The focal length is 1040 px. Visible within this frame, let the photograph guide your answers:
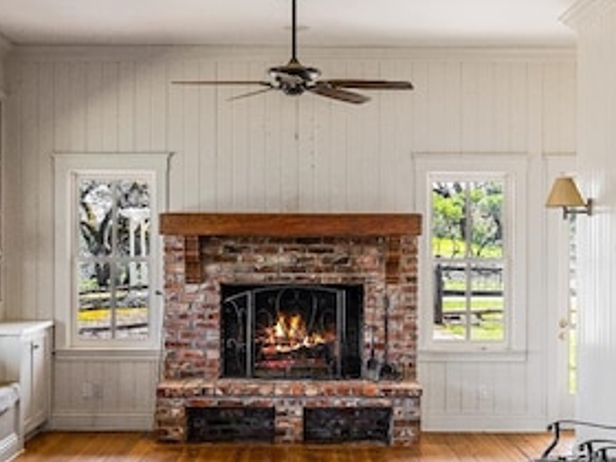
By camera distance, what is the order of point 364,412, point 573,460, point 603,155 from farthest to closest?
point 364,412 → point 603,155 → point 573,460

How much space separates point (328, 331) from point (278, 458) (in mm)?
1345

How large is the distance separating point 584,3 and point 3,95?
4637mm

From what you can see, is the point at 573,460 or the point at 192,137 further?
the point at 192,137

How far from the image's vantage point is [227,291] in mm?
8505

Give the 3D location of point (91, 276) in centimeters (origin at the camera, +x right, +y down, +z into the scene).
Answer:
(-184, 38, 875)

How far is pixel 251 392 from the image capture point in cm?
807

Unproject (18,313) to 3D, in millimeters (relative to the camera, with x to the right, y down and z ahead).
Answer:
(-2433, 694, 8655)

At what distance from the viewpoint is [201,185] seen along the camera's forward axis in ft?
28.3

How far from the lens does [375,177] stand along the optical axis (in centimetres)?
869

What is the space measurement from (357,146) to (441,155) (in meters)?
0.70

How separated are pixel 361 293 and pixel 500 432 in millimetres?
1650

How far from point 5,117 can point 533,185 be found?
444 centimetres

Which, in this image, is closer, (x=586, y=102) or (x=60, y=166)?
(x=586, y=102)

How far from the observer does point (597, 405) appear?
6706 millimetres

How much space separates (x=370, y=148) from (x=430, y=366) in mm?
1887

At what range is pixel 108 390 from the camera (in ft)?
28.3

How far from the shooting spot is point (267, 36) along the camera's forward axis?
8.23 m

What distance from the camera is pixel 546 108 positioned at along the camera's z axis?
870 centimetres

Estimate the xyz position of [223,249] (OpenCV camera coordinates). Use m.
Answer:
(-0.69, 0.15, 8.44)

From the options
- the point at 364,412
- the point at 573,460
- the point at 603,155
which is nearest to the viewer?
the point at 573,460

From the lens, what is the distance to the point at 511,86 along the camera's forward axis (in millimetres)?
8681
